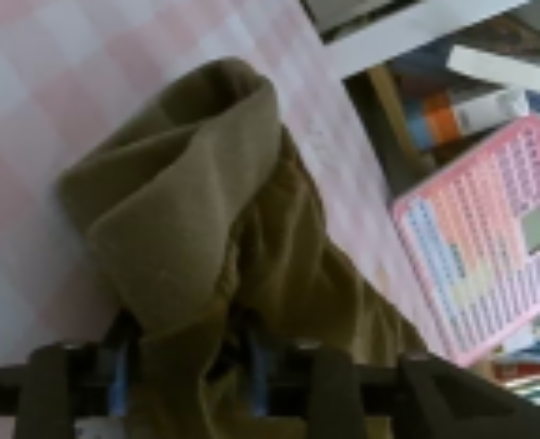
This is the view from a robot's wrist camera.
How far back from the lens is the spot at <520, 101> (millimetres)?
502 mm
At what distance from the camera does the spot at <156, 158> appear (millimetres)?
145 mm
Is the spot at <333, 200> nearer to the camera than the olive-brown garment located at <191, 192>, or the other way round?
The olive-brown garment located at <191, 192>
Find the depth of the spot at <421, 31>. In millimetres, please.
466 mm
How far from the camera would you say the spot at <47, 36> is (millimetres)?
162 mm
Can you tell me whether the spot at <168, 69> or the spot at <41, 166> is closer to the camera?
The spot at <41, 166>
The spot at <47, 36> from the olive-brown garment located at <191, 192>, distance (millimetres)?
88 mm
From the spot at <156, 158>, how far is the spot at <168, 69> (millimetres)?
101 mm
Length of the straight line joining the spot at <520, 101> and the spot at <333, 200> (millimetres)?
285 mm
